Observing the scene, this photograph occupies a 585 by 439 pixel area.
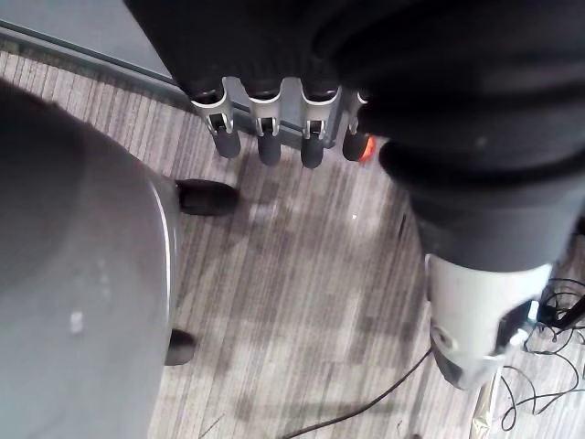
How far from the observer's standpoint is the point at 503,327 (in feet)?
0.290

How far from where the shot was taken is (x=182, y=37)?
74mm

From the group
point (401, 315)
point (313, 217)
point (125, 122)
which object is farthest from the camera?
point (401, 315)

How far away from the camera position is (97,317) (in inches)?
5.58

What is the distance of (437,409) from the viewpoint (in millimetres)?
722

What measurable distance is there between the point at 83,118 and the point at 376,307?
2.197ft

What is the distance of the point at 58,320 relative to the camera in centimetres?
12.0

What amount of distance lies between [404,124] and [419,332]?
735 millimetres

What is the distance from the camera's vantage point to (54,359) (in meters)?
0.118

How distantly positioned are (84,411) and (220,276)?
41.3cm

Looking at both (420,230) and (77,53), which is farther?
(77,53)

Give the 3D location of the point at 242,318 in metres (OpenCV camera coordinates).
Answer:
(-0.119, 0.185, 0.567)

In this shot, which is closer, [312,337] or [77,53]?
[77,53]

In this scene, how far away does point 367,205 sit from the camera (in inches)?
24.60

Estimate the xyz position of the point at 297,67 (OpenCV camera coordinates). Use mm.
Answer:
(-1, -46, 81)

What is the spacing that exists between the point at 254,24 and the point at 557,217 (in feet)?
0.272

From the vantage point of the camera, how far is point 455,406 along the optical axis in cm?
73.9

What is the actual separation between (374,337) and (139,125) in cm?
64.8

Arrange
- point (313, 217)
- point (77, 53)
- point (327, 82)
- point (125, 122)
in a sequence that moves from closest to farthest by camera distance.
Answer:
point (327, 82)
point (77, 53)
point (125, 122)
point (313, 217)

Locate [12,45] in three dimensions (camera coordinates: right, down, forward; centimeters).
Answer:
(-43.5, -27.5, 40.5)

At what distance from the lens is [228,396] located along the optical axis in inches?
22.56

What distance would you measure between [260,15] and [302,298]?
57.1cm
